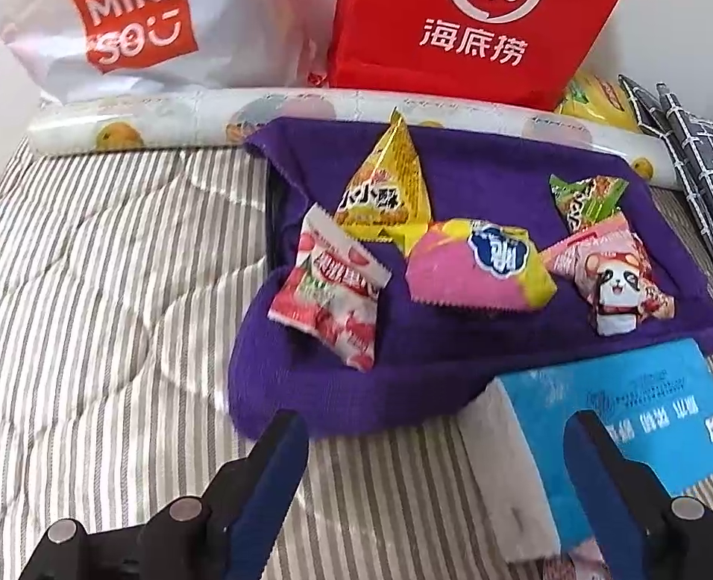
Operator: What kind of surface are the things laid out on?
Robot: They are on a quilted, striped surface that looks like a mattress or bedding.
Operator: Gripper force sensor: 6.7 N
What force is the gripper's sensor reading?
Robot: The gripper force sensor reads 6.7 N.
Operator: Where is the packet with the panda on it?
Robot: It is on the purple cloth, to the right of the pink-and-yellow packet.
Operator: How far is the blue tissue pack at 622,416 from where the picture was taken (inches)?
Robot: 7.5 inches
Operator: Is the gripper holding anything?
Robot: No, the gripper's fingers are open with nothing held between them.
